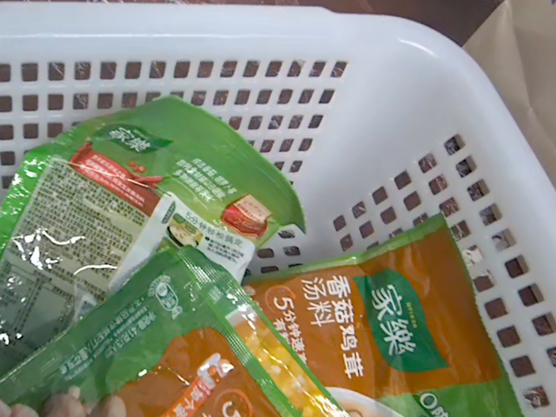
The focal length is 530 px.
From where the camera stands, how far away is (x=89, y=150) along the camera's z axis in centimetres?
21.7

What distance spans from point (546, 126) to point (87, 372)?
0.812 ft

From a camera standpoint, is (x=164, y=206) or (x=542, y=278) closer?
(x=542, y=278)

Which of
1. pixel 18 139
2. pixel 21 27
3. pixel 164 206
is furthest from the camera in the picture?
pixel 164 206

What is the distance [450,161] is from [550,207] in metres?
0.039

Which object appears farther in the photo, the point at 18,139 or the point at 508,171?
the point at 508,171

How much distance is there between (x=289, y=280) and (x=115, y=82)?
0.395 ft

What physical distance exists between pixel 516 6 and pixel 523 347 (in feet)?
0.640

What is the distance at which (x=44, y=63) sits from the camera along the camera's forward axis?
18.6cm

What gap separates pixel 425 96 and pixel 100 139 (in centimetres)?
14.3

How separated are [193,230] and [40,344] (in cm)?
8.5

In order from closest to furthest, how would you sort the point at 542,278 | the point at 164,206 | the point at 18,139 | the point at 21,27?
the point at 21,27, the point at 18,139, the point at 542,278, the point at 164,206

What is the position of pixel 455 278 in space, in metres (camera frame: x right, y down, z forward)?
(0.068, 0.027, 0.248)

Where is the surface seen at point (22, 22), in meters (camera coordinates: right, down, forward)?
(-0.092, -0.064, 0.176)

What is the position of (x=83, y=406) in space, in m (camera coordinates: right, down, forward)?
(-0.074, 0.071, 0.193)

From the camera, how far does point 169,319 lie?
0.702ft

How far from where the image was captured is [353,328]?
0.267m

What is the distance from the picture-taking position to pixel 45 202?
0.211 metres

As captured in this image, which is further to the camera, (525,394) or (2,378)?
(525,394)

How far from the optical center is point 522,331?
231mm

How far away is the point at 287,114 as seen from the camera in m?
0.258

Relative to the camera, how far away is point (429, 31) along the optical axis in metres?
0.257

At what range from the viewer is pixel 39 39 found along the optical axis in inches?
7.08
